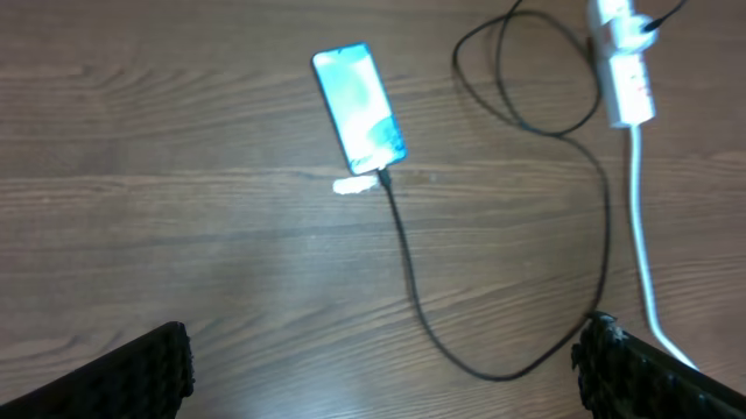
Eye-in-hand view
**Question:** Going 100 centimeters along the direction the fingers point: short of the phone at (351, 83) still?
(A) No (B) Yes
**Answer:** A

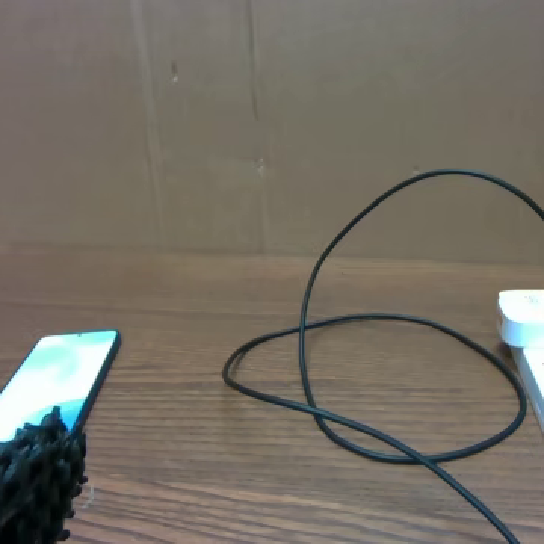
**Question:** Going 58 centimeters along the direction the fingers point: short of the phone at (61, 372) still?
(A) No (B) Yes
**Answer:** A

